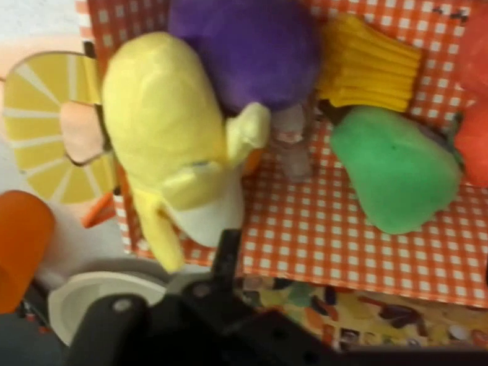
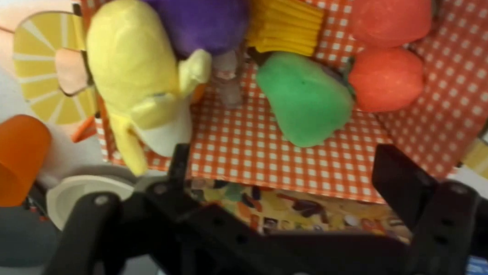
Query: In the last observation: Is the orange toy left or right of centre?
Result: left
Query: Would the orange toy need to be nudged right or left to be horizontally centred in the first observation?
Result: right
